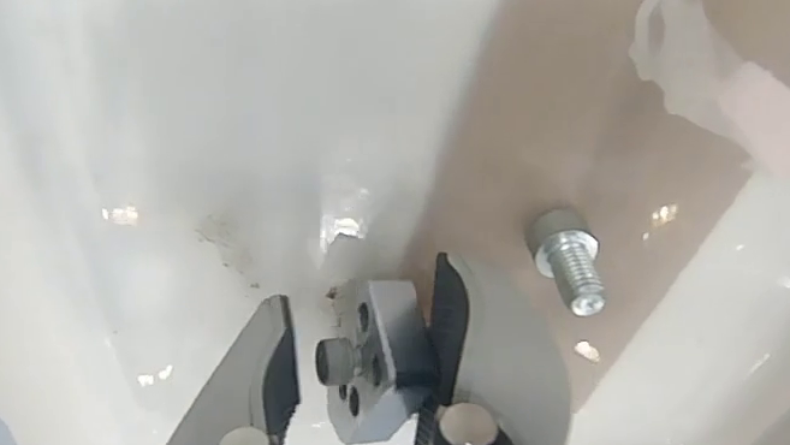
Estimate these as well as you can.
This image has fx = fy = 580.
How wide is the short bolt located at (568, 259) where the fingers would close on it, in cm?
~1.2 cm.
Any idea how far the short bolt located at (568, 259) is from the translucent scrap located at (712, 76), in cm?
~4.0 cm.
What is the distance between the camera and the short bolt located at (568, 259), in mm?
~115 mm.
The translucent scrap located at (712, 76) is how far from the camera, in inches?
~4.0 in.
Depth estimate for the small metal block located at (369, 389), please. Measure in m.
~0.117 m.
